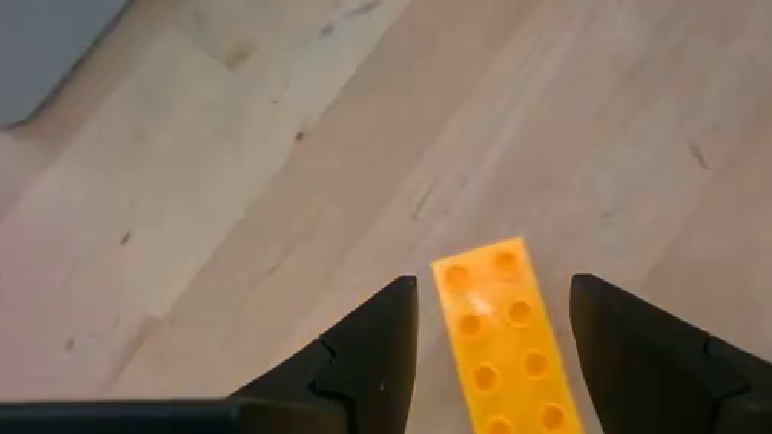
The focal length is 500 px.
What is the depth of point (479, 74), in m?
0.20
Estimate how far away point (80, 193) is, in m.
0.21
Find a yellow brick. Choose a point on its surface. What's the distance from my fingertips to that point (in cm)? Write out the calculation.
Where the fingertips would meet: pixel (490, 291), depth ≈ 11.0 cm
Yellow brick: pixel (505, 348), depth ≈ 15.3 cm
Ahead = object depth - fingertip depth = 15.3 - 11.0 = 4.3 cm
Right of the fingertips ≈ 0.9 cm
Down from the fingertips ≈ 2.6 cm
Straight-line distance = √(ahead² + right² + down²) = √(4.3² + 0.9² + 2.6²) = 5.1 cm
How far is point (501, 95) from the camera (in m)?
0.20
